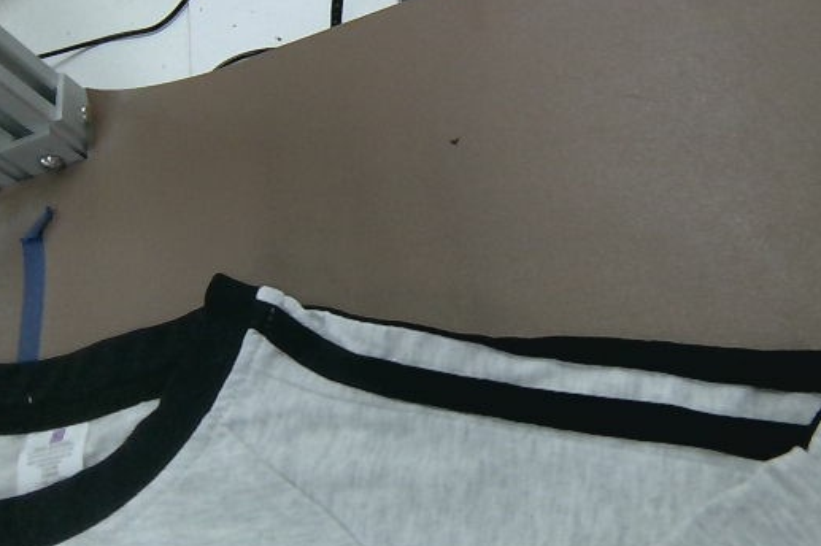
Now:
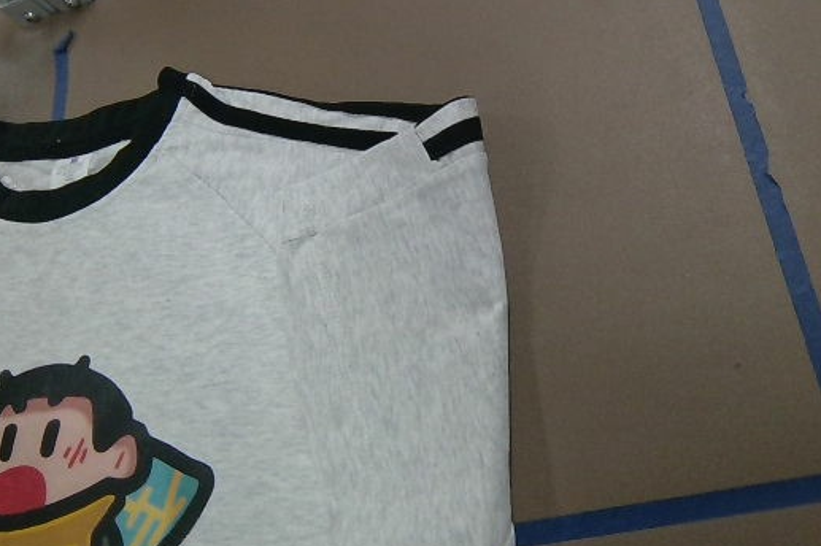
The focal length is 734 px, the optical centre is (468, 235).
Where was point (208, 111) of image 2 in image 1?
[301, 356]
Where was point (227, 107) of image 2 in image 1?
[340, 351]
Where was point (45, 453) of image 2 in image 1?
out of view
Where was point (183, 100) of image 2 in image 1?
[252, 335]
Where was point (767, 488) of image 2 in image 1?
out of view
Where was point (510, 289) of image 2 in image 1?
out of view
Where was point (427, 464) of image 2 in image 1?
out of view
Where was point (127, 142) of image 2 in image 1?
[153, 405]
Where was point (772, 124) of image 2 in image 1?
out of view
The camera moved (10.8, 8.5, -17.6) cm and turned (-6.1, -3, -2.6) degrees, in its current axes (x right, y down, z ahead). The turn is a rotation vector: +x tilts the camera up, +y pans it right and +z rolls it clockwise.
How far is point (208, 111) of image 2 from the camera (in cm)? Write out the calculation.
Same point in image 1: (301, 356)
Lens distortion: small
Without the rotation = (301, 356) rotated by (6.1, 3, 2.6) degrees = (339, 269)
Shift in y = 269 - 111 = 158 px
Pixels from centre = 269 - 235 = 34 px
Depth = (focal length * move down - pixels from centre * move ahead) / shift = (734 * 8.5 - 34 * (-17.6)) / 158 = (6239 - (-598.4)) / 158 = 6837.4 / 158 = 43.3 cm
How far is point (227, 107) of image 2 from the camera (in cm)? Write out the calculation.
Same point in image 1: (340, 351)
Lens distortion: small
Without the rotation = (340, 351) rotated by (6.1, 3, 2.6) degrees = (377, 266)
Shift in y = 266 - 107 = 159 px
Pixels from centre = 266 - 235 = 31 px
Depth = (focal length * move down - pixels from centre * move ahead) / shift = (734 * 8.5 - 31 * (-17.6)) / 159 = (6239 - (-545.6)) / 159 = 6784.6 / 159 = 42.7 cm
